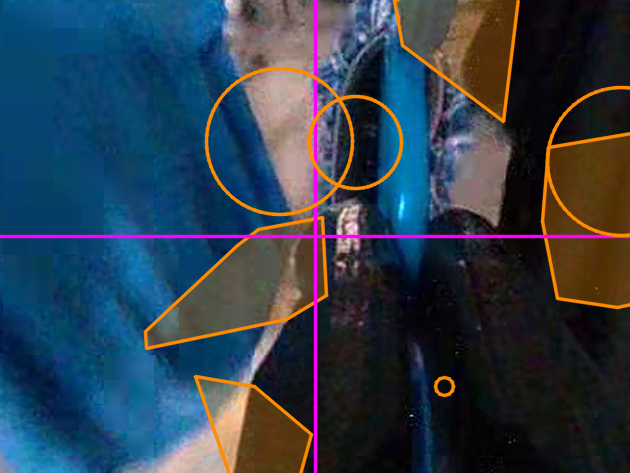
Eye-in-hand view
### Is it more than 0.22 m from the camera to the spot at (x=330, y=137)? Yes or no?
no

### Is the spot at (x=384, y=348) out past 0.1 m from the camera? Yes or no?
no

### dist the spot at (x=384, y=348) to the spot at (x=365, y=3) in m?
approx. 0.091 m

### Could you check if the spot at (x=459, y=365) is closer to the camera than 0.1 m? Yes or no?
yes

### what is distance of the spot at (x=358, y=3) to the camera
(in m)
approx. 0.136 m

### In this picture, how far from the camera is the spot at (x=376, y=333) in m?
approx. 0.067 m

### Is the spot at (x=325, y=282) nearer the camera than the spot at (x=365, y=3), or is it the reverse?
the spot at (x=325, y=282)

